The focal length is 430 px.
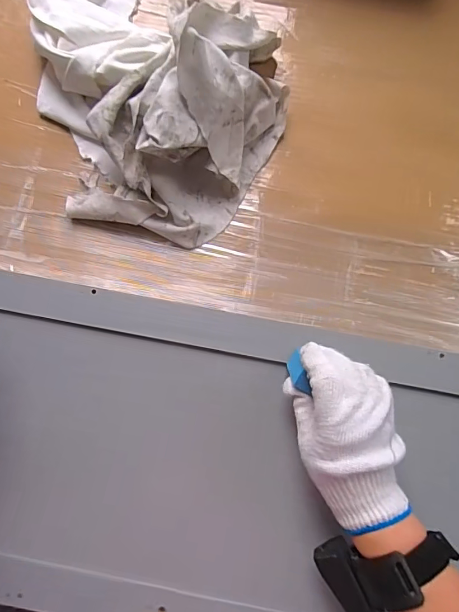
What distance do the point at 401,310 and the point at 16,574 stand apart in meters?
0.448

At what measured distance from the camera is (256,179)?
0.475 meters

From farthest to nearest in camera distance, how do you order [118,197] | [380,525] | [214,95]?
1. [118,197]
2. [214,95]
3. [380,525]

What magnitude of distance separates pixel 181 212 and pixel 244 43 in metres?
0.179

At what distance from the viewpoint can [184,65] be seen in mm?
383

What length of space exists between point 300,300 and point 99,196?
0.775 ft

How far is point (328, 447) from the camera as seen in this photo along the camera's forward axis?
345 millimetres

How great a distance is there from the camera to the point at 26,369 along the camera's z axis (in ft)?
1.482

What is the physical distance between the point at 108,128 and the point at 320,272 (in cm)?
26.0

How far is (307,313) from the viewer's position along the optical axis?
0.455 m

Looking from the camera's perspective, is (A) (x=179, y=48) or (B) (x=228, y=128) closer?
(A) (x=179, y=48)

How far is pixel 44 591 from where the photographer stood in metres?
0.406

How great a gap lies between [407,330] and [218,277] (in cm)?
20.2

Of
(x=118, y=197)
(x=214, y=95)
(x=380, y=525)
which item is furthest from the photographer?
(x=118, y=197)

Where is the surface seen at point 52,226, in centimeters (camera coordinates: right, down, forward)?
(-19.4, -8.8, 46.4)

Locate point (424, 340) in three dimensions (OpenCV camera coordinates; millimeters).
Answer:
(197, 34, 449)

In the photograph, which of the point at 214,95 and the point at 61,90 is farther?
the point at 61,90

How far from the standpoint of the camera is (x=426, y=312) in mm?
455

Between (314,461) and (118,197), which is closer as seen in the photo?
(314,461)

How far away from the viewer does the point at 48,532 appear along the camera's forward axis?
44.6 cm

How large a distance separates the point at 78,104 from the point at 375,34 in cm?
37.1

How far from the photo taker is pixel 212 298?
0.454m

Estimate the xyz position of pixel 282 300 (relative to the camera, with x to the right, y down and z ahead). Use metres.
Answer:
(0.055, -0.007, 0.455)
